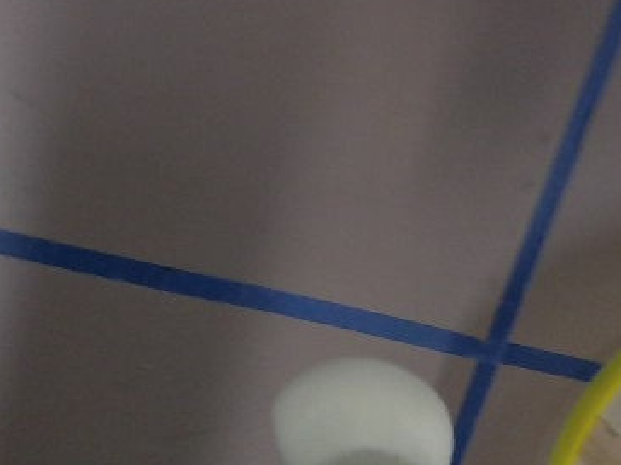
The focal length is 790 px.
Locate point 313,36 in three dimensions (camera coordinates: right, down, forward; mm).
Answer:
(1, -75, 298)

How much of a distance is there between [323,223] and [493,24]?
10.3 centimetres

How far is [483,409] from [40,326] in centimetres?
19.1

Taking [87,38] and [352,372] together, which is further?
[87,38]

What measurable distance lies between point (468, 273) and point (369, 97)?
0.086 meters

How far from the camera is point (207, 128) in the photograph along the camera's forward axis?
300 mm

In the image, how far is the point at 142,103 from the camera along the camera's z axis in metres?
0.294

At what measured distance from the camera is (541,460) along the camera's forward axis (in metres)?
0.360

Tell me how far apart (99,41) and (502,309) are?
19.6 centimetres

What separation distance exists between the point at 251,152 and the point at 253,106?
0.018 m

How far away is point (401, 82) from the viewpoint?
0.307m

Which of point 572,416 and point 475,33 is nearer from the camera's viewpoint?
point 475,33

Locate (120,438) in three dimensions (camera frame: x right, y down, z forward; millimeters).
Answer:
(-79, 85, 327)

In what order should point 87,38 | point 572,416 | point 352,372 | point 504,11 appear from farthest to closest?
point 572,416, point 504,11, point 87,38, point 352,372

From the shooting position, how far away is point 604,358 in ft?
1.156

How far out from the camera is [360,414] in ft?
0.486

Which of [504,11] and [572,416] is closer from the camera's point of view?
[504,11]

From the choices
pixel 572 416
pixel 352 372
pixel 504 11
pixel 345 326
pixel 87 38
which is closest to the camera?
pixel 352 372

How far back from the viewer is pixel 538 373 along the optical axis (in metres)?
0.349

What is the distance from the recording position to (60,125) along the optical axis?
29.1 cm

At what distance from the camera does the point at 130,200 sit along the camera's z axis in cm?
30.3

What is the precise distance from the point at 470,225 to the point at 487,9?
0.087 metres

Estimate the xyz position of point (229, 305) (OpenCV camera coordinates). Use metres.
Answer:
(-0.033, 0.030, 0.320)
